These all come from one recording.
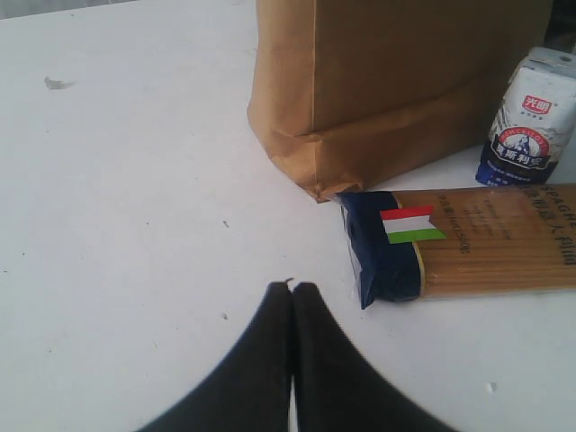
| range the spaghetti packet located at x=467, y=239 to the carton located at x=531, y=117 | 101 mm |
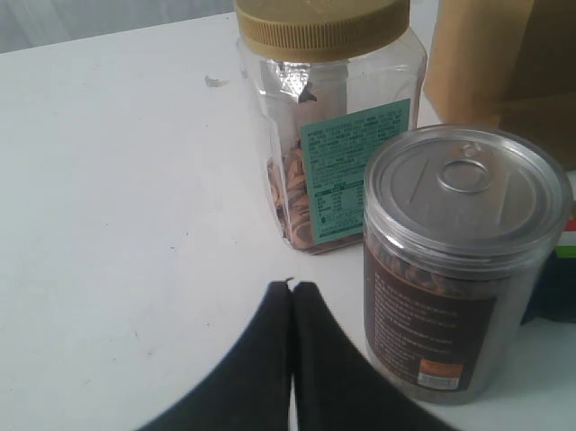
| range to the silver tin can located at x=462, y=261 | 153 mm |
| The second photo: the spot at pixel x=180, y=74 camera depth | 536 mm |
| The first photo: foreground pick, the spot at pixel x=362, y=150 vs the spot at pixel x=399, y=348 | The spot at pixel x=399, y=348 |
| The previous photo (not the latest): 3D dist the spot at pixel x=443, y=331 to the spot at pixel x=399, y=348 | 30 mm |
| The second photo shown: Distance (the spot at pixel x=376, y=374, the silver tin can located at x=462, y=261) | 90 mm |
